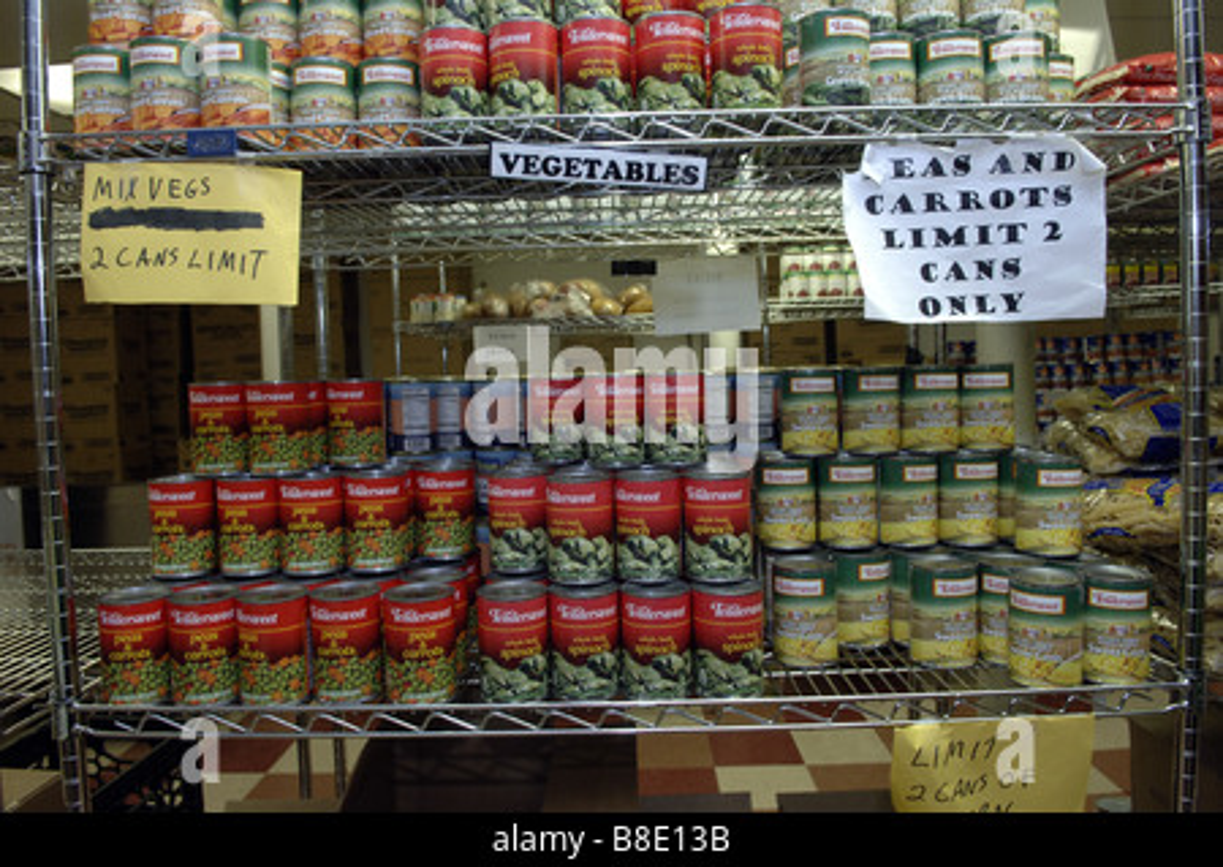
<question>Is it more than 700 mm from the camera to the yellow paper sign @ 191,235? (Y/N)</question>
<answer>Y</answer>
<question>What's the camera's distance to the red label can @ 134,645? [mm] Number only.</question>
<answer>1101</answer>
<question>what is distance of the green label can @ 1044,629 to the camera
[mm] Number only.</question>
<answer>1099</answer>
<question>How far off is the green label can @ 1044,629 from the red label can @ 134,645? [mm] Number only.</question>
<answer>911</answer>
